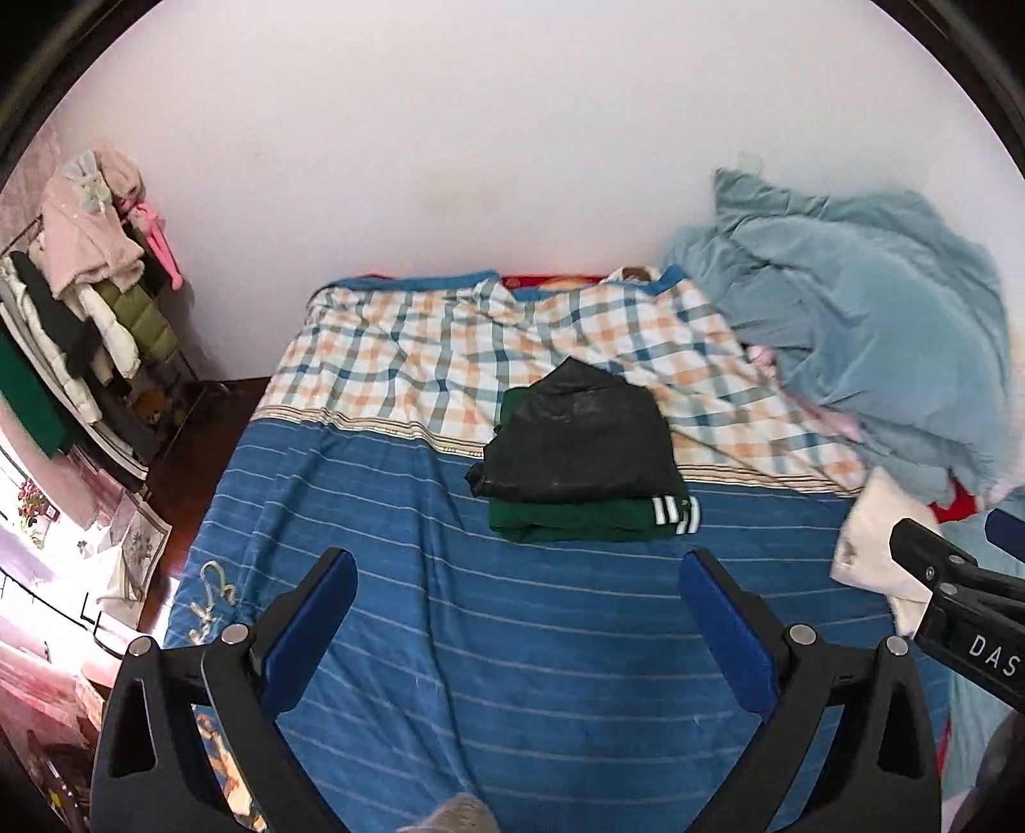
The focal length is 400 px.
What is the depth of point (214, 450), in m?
1.23
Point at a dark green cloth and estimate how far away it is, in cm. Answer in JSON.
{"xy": [603, 519], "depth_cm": 51.7}
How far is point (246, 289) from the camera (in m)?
1.06
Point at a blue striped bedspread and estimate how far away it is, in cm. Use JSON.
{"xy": [549, 681], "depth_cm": 44.4}
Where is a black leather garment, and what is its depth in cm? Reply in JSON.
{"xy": [589, 435], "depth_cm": 58.3}
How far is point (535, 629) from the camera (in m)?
0.49
